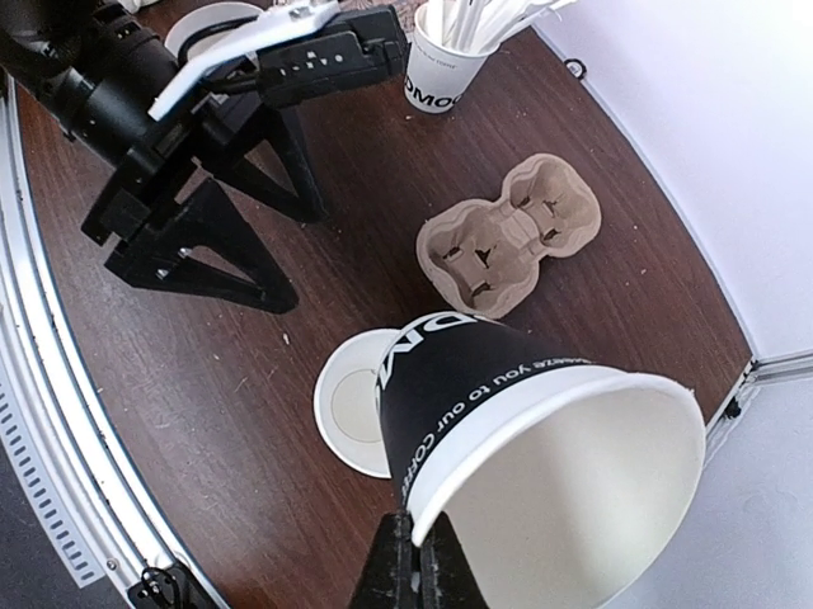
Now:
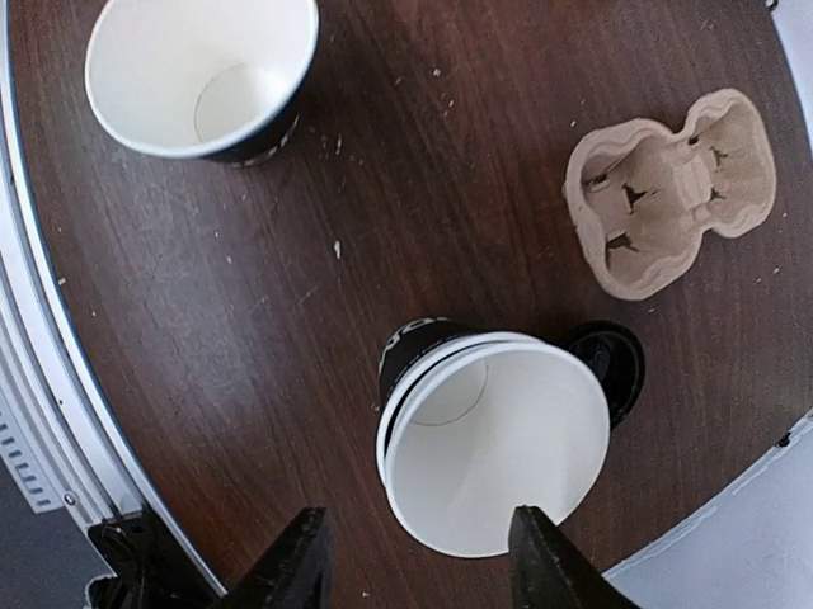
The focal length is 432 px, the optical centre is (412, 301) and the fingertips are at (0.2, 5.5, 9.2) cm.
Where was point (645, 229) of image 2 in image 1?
[501, 274]
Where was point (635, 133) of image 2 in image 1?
[462, 211]
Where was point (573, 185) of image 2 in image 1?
[423, 258]
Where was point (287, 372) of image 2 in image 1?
[268, 428]
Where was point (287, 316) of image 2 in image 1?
[261, 388]
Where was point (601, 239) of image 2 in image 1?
[453, 285]
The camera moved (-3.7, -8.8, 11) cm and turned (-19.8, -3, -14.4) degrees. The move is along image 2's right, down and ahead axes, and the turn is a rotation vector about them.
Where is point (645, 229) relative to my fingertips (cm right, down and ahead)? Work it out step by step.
In image 1: (501, 274)
Lens distortion: too large to triangulate
Depth by eye ≈ 27.1 cm
Right of the camera ≈ 16.4 cm
Down from the camera ≈ -5.1 cm
From the fingertips = (right, down, depth) - fingertips = (16.4, -5.1, 27.1) - (0.2, 5.5, 9.2) = (16.2, -10.6, 17.9) cm
Is that point where the fingertips would close? no
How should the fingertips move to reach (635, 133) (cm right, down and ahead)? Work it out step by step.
In image 1: (462, 211)
Lens distortion: too large to triangulate
Depth by eye ≈ 22.5 cm
Right of the camera ≈ 13.6 cm
Down from the camera ≈ -10.2 cm
From the fingertips = (right, down, depth) - fingertips = (13.6, -10.2, 22.5) - (0.2, 5.5, 9.2) = (13.4, -15.7, 13.3) cm
Is that point where the fingertips would close? no
